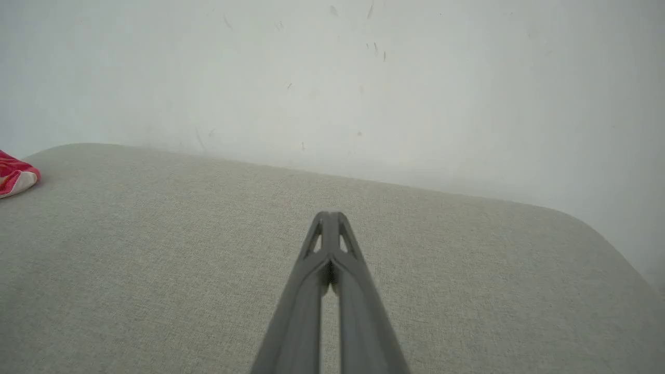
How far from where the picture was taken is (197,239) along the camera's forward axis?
0.976ft

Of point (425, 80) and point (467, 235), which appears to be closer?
point (467, 235)

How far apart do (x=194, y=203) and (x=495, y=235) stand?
41.9cm

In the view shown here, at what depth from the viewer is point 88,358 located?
19.7 centimetres

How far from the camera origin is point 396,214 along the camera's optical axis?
0.368 meters

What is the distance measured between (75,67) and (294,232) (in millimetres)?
704

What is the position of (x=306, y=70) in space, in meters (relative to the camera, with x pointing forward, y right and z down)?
(0.493, -0.045, -0.225)

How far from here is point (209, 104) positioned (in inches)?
22.52

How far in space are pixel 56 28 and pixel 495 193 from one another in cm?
104.2

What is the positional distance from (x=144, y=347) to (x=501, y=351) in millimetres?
304

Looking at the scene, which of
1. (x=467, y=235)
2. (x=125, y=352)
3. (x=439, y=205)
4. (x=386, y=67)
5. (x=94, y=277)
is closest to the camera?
(x=125, y=352)

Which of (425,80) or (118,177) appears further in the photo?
(425,80)

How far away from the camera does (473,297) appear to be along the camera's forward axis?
0.257 meters

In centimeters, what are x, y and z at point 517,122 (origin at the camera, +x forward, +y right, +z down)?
(47.0, 35.4, -12.1)

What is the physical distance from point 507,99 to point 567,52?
0.107 meters

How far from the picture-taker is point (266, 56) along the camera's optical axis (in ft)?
1.612

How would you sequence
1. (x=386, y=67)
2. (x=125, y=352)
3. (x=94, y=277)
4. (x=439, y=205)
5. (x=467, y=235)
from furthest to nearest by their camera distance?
1. (x=386, y=67)
2. (x=439, y=205)
3. (x=467, y=235)
4. (x=94, y=277)
5. (x=125, y=352)

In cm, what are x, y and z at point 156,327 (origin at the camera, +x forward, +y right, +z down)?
(21.8, -15.0, 12.3)

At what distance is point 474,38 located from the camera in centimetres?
41.2

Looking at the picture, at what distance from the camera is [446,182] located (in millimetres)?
571

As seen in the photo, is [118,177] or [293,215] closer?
[293,215]

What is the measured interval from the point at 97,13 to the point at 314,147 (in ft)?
1.719

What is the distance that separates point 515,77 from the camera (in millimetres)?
429
